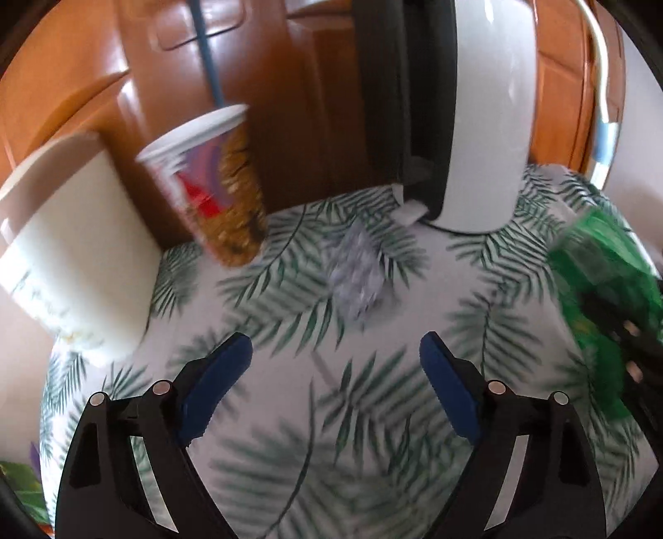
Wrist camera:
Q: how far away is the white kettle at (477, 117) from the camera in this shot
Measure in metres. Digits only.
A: 0.136
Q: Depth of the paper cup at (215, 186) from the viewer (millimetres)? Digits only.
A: 155
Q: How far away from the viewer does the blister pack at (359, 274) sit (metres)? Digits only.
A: 0.149
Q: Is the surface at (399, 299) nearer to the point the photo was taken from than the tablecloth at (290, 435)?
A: No.
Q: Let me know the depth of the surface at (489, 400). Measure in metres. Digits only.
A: 0.063
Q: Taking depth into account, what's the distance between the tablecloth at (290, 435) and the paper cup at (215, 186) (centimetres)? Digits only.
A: 16.5
